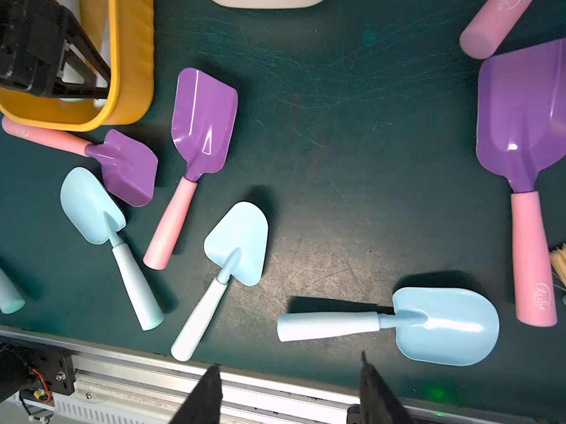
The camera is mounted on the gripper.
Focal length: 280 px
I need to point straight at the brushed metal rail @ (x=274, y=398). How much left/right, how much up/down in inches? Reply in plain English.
To face the brushed metal rail @ (x=274, y=398) head-on, the hand should translate 0.5 inches left and 9.3 inches down.
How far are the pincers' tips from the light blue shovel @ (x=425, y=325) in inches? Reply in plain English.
From the end effector fingertips to the light blue shovel @ (x=425, y=325) it is 8.8 inches.
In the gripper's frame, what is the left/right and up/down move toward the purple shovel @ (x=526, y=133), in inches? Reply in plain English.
Aligning the claw with the purple shovel @ (x=526, y=133) in gripper coordinates takes 7.4 inches right and 2.0 inches up.
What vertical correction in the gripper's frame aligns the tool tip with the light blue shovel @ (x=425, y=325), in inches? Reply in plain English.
In the tool frame, the vertical correction needed to align with the light blue shovel @ (x=425, y=325) is 4.3 inches down.
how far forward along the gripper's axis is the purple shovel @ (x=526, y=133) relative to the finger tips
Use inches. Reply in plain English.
Moving straight along its axis, the tool tip reaches the level of the purple shovel @ (x=526, y=133) after 6.6 inches.
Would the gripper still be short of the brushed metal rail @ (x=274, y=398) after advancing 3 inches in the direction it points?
Yes.
